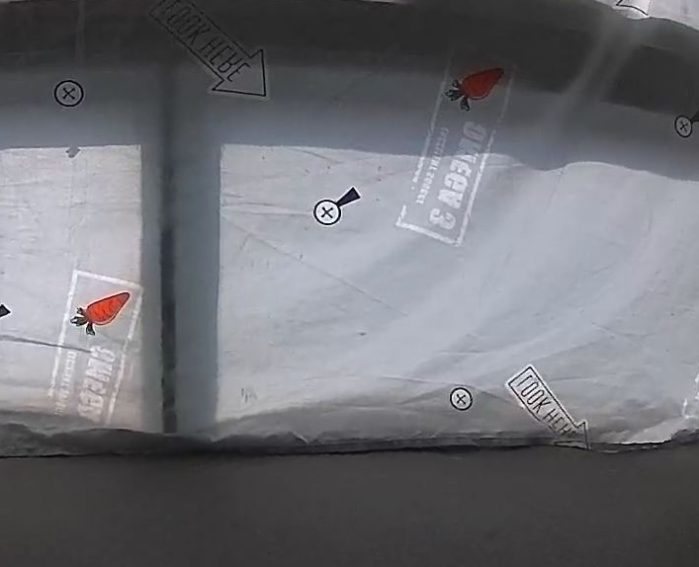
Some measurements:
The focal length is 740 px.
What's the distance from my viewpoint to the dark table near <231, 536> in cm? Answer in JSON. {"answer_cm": 67.1}
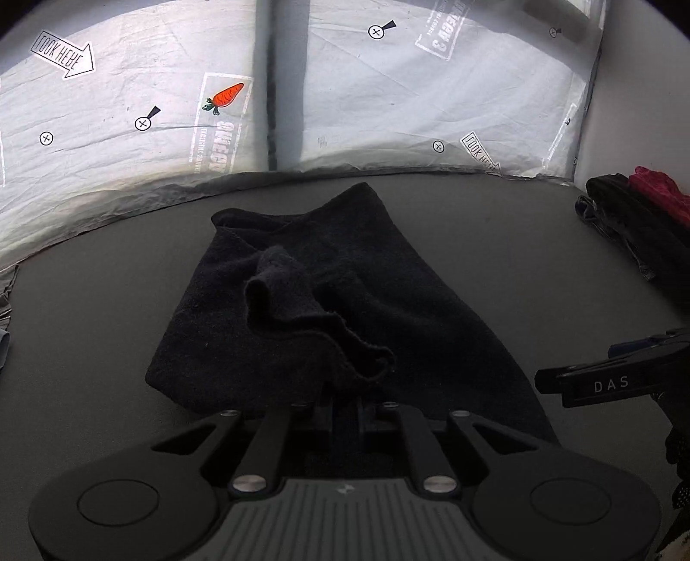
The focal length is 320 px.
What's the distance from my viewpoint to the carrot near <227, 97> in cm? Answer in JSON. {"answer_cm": 40.0}
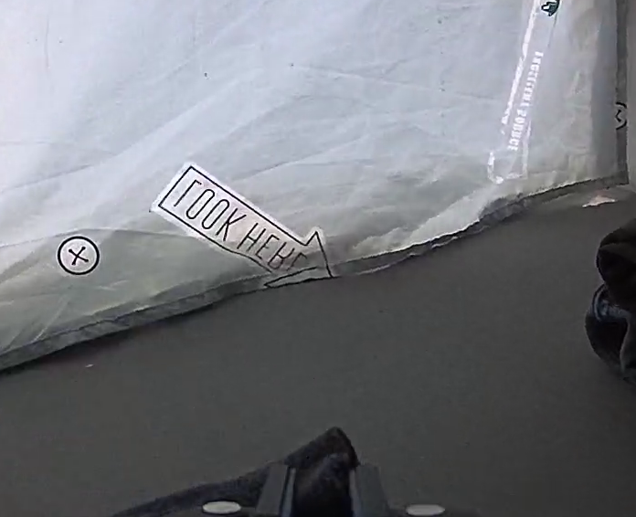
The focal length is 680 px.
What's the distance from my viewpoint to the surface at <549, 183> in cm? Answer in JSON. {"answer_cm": 60.5}
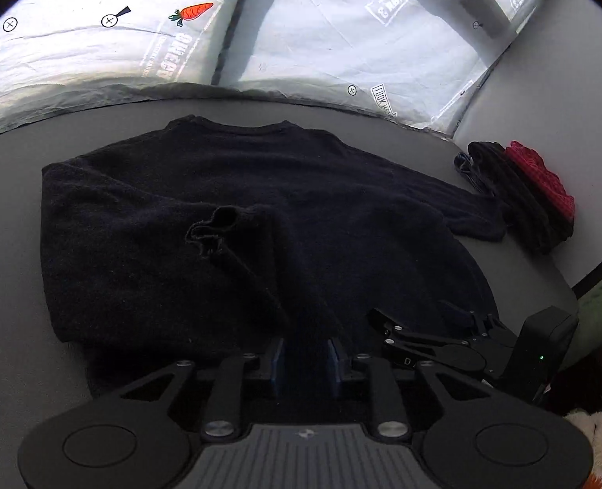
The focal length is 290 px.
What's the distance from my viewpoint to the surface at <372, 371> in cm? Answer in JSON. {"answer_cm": 8.7}
